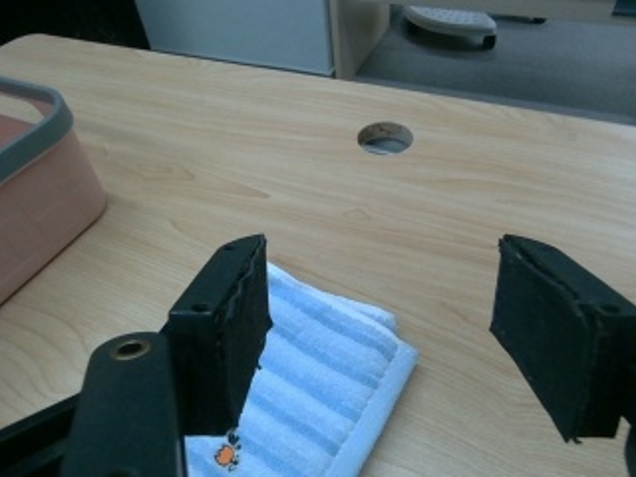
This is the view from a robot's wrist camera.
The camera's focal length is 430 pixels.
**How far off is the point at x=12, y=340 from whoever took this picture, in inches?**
11.0 in.

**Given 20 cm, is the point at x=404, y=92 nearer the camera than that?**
No.

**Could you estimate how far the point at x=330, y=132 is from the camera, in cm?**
39.6 cm.

